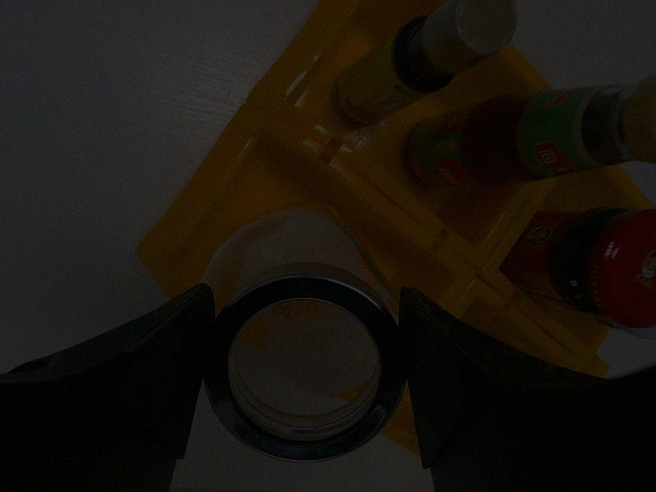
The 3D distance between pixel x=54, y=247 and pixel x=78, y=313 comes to 4.8 cm.
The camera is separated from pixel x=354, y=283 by 12.3 cm.
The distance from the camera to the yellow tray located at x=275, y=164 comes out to 28.6 cm.
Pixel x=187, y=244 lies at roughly 25.6 cm from the camera.
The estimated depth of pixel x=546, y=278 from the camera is 24.7 cm.
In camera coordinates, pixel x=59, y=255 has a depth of 27.2 cm.
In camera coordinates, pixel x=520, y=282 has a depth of 27.8 cm.
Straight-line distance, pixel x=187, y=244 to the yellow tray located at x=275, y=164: 8.4 cm.
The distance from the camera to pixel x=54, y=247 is 27.0 cm.
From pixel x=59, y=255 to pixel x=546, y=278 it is 31.9 cm.
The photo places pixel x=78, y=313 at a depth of 28.0 cm.
